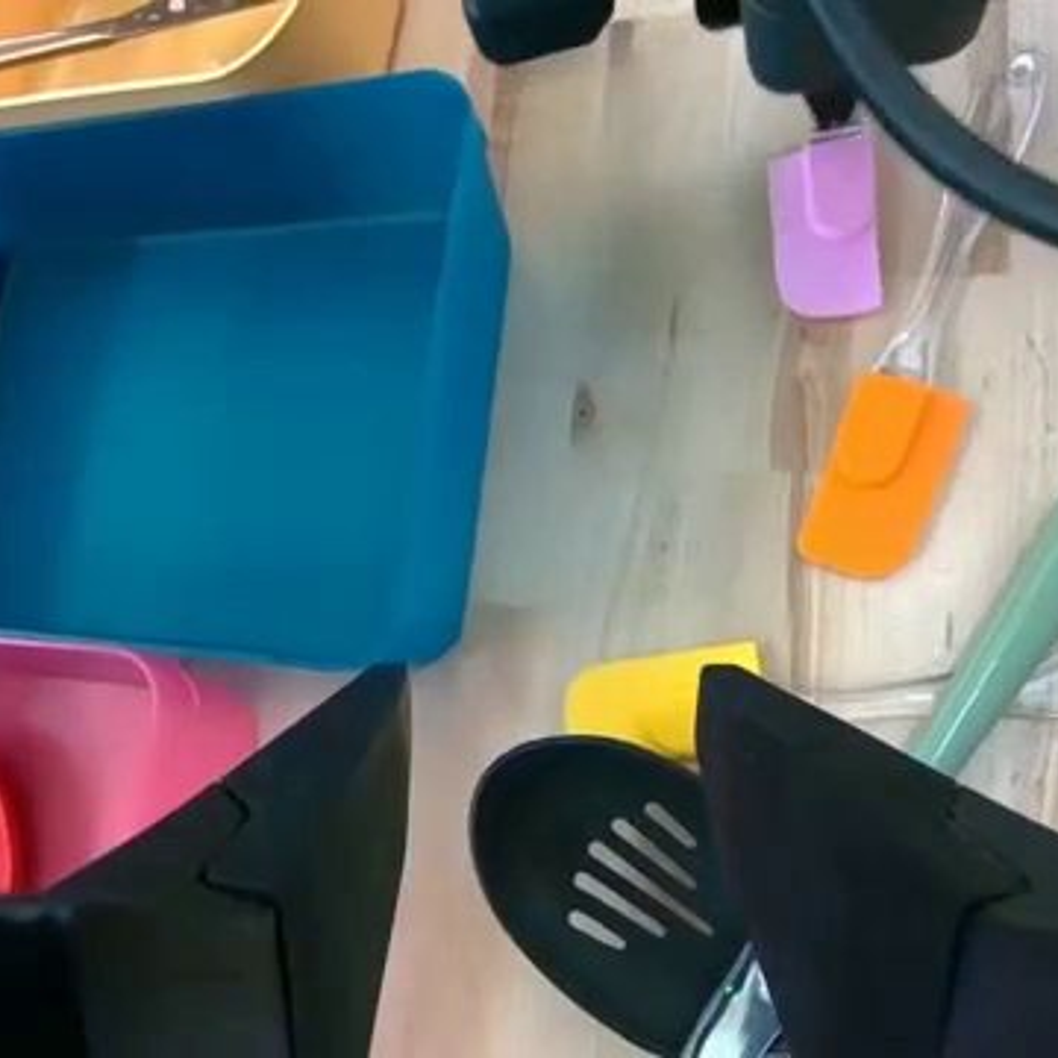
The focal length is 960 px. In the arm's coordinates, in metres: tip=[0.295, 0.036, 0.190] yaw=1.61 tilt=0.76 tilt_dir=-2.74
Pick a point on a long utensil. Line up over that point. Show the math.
Long utensil: pixel (24, 45)
Spot straight below the gripper: (711, 814)
Offset right in the picture ≈ -0.226 m
Offset up in the picture ≈ 0.283 m
Picture right, in the arm's axes = (cos(yaw), sin(yaw)) = (cos(1.61), sin(1.61)) = (-0.039, 0.999)
Picture up, in the arm's axes = (-sin(yaw), cos(yaw)) = (-0.999, -0.039)
Move = offset right * picture right + offset up * picture up = -0.226 * (-0.039, 0.999) + 0.283 * (-0.999, -0.039) = (-0.274, -0.237) m
New position = tip + move = (0.295, 0.036) + (-0.274, -0.237) = (0.021, -0.201) m
Distance to move = sqrt((-0.274)^2 + (-0.237)^2) = 0.362 m
Lined up to begin with (within 0.02 m)? 0.362 >= 0.02, so no
